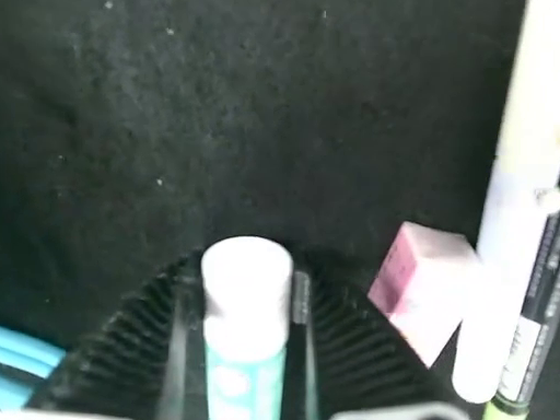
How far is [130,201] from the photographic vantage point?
119 mm

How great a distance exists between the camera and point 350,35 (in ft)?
0.32

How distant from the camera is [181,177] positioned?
0.12m

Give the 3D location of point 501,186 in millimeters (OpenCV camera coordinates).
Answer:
(48, -5, 109)

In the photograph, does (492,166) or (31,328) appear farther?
(31,328)

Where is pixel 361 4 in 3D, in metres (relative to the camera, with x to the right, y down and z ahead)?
(0.016, -0.039, 0.095)

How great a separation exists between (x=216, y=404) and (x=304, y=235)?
54 millimetres

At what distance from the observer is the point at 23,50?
10.1cm

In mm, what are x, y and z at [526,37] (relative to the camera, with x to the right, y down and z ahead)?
(46, -32, 94)

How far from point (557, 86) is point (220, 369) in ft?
0.32

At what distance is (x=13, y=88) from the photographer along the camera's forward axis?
105 millimetres

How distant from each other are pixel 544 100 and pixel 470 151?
0.02 meters

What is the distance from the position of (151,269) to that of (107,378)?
4.5 centimetres

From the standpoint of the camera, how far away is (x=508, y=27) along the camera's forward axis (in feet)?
0.32

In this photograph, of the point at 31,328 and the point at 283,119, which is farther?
the point at 31,328

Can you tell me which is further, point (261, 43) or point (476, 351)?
point (476, 351)

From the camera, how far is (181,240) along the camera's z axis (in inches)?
4.90

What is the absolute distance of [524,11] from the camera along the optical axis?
0.310ft

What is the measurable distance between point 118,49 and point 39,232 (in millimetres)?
53

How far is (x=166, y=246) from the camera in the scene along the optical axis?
126 mm

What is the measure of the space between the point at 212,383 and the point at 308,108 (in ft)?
0.25
